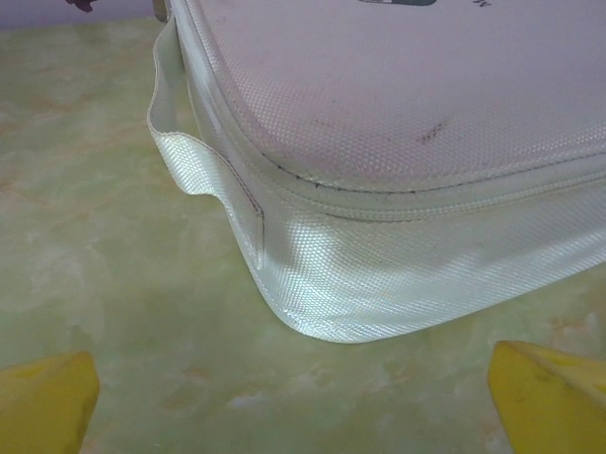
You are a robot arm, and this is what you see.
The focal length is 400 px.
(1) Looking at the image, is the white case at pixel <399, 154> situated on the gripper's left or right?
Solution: right
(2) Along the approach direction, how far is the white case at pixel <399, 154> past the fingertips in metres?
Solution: 0.033 m
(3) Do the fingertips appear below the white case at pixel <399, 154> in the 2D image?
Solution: yes
